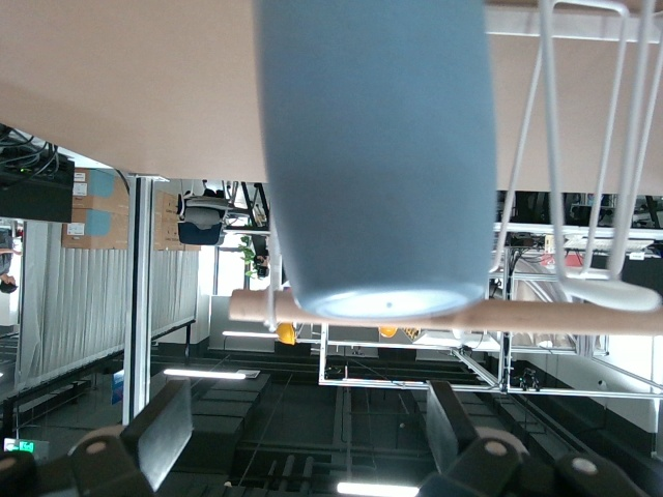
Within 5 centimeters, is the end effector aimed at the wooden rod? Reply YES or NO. NO
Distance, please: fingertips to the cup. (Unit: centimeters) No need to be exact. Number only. 12
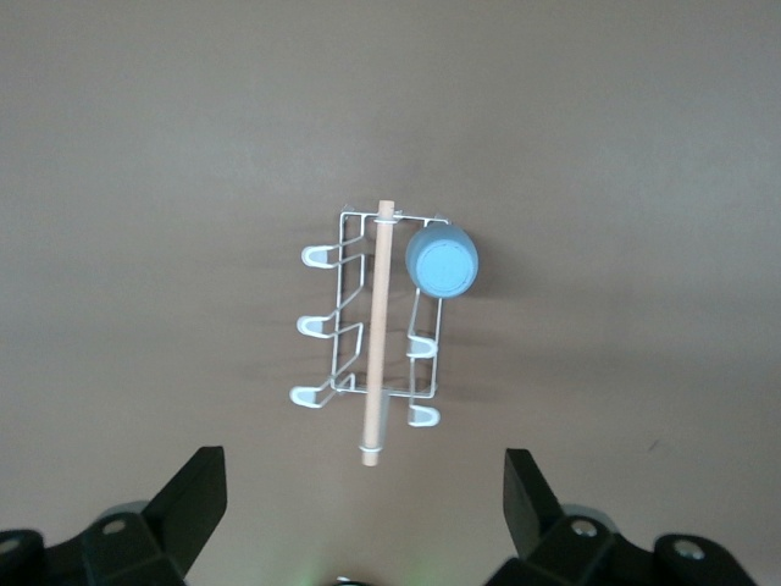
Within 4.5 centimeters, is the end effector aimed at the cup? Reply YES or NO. NO
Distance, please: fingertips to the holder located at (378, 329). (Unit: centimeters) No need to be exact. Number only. 26
